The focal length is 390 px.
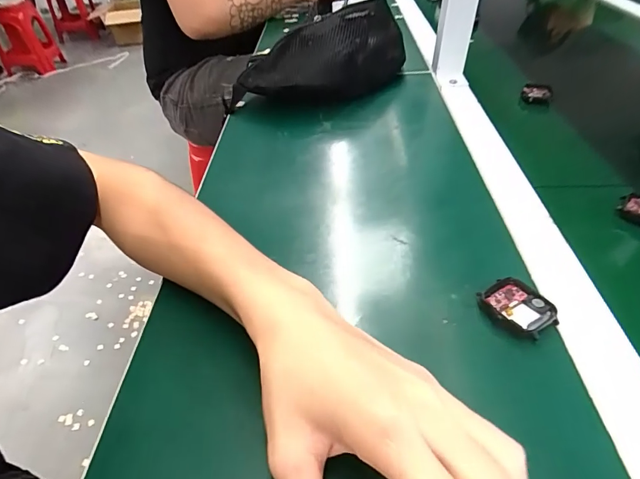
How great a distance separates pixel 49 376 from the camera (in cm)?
106.5

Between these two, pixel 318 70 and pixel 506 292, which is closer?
pixel 506 292

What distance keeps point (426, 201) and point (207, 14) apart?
705 millimetres

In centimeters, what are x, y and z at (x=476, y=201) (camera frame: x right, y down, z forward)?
(20.9, -5.0, 53.5)

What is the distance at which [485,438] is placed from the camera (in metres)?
0.170

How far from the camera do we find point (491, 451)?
0.166 metres

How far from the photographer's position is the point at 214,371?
0.814 ft

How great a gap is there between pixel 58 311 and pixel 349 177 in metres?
1.188

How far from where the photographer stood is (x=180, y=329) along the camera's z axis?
278mm

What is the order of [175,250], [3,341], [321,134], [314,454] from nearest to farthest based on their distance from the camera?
[314,454] < [175,250] < [321,134] < [3,341]

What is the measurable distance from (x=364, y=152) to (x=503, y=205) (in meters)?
0.316

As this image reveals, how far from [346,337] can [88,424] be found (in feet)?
3.496

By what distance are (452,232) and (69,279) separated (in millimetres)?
1328

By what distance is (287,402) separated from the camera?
0.189 metres

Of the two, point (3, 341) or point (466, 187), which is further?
point (3, 341)

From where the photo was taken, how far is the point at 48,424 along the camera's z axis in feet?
3.185

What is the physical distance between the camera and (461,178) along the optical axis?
0.519 m

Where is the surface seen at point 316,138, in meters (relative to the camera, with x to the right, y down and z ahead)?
(-0.004, -0.124, 0.496)

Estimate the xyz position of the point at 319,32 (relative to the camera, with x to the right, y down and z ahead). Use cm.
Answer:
(-0.1, -29.1, 57.4)

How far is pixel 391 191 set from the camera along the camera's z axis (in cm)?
52.8

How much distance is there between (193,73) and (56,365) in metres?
0.903

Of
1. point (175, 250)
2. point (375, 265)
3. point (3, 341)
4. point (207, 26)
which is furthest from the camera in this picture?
point (3, 341)

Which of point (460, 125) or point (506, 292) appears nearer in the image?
point (506, 292)
